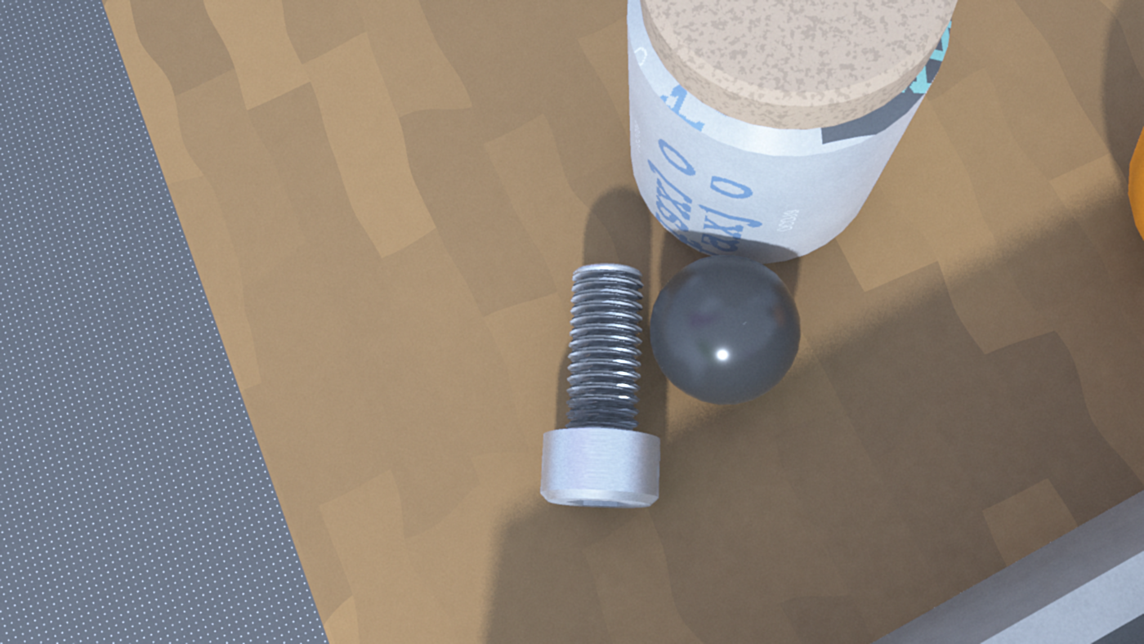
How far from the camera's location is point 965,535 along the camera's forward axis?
284 millimetres

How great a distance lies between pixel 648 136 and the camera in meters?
0.261

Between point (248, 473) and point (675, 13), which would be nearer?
point (675, 13)

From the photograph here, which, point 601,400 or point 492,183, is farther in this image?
point 492,183

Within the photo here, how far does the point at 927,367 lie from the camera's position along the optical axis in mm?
296

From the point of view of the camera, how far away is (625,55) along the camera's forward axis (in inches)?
12.83

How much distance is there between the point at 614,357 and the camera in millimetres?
278

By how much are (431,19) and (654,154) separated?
10.8 cm

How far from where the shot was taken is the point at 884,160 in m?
0.259

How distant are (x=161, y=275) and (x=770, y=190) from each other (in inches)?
45.13

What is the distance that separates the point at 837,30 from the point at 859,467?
0.128 m

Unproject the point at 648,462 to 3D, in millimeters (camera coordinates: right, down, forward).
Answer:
(19, 36, 270)

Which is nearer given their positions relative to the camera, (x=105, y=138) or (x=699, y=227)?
(x=699, y=227)

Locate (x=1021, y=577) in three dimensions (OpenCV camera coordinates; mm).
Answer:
(108, 61, 254)

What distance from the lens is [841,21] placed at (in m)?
0.212

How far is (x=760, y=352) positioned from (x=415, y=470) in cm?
10.3

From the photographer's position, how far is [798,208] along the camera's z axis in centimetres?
25.9
